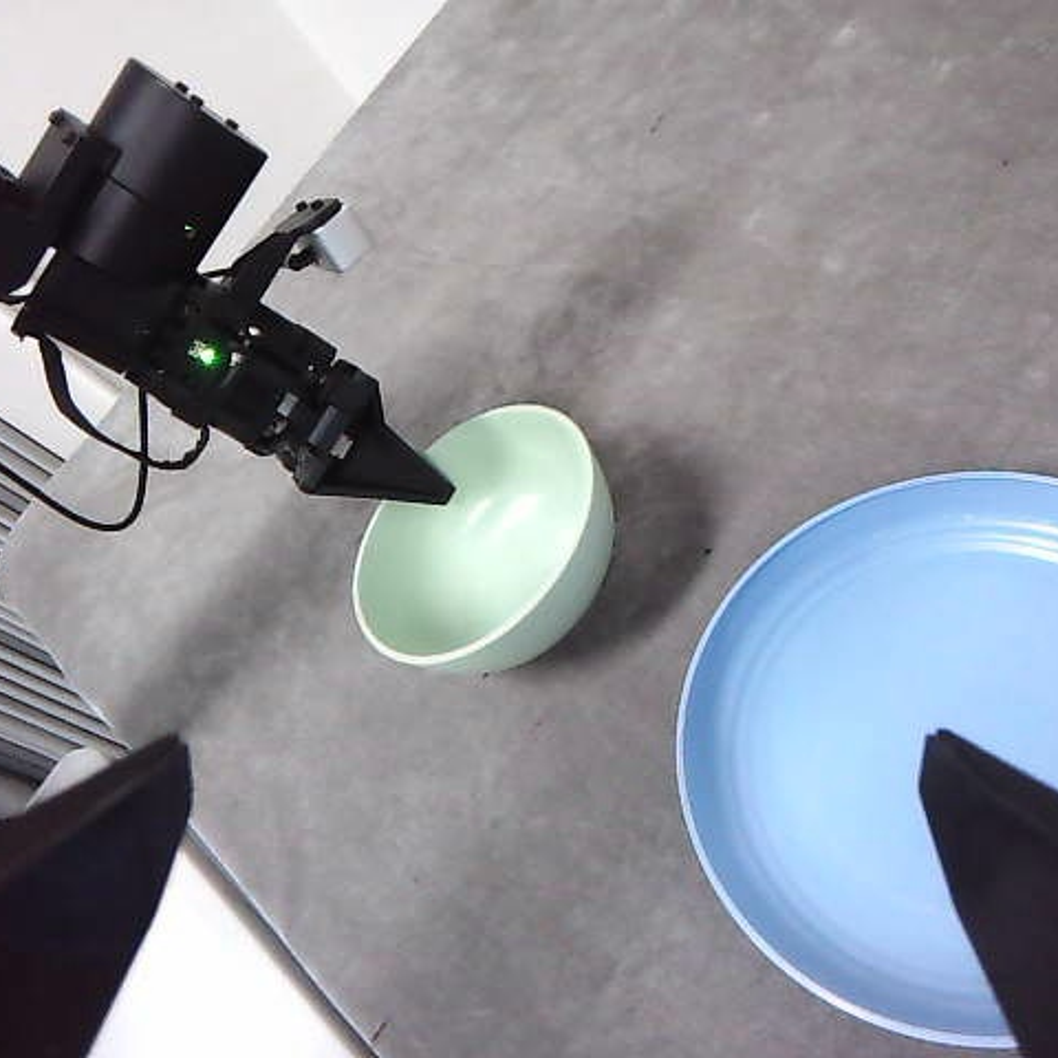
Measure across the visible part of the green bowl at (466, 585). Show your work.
Actual size ~ 12.8 cm
Edges: (394, 658), (585, 441)
Size in the image = sqrt((585 - 394)**2 + (658 - 441)**2) = 289 px
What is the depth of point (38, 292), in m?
0.380
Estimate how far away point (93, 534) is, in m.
0.720
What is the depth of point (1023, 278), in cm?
44.4
